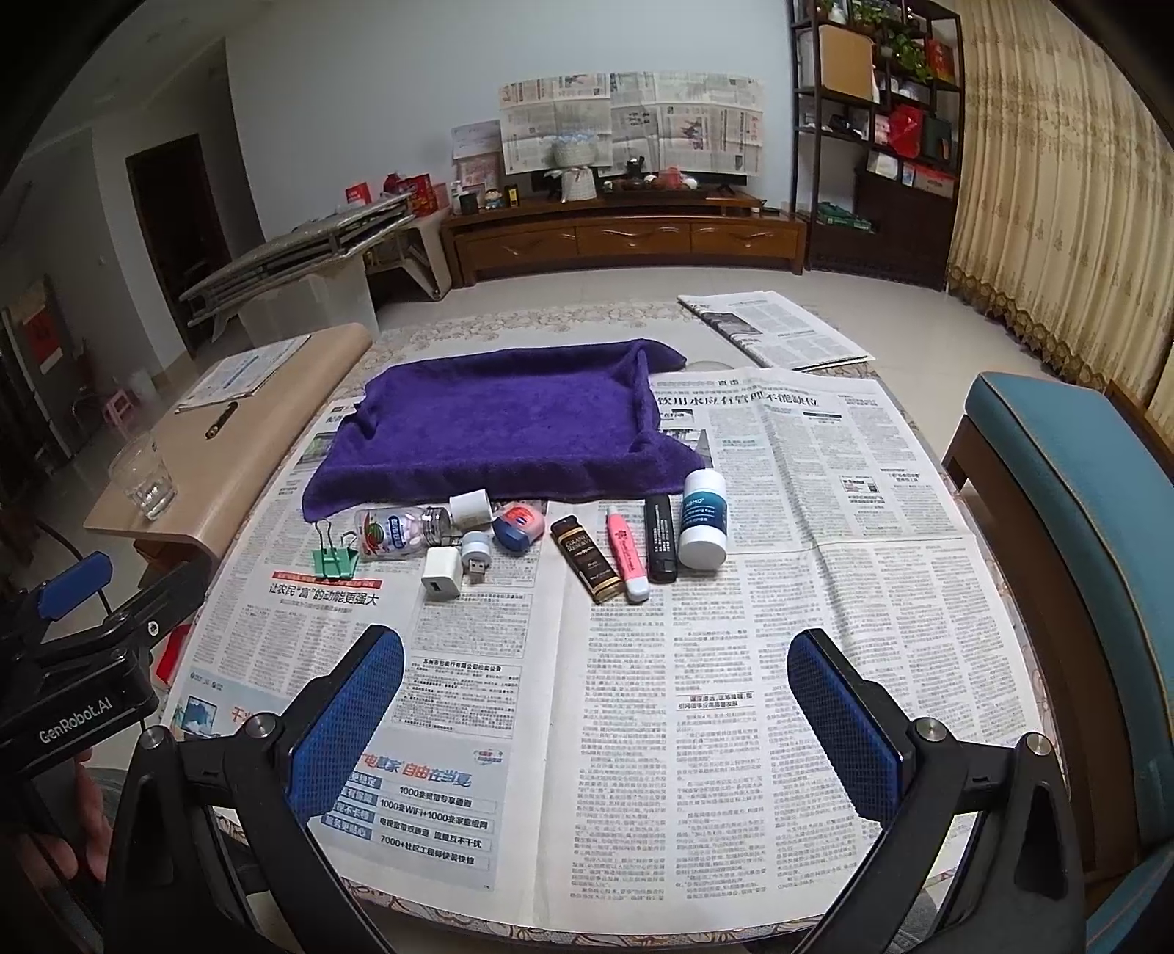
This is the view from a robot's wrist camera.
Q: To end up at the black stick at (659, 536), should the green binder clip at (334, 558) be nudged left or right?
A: right
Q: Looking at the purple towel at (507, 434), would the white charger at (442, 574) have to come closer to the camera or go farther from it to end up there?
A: farther
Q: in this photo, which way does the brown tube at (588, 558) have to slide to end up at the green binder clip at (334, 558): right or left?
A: left
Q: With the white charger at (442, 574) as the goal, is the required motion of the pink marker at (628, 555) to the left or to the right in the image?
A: left
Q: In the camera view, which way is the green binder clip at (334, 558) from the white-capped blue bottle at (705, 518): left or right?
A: left
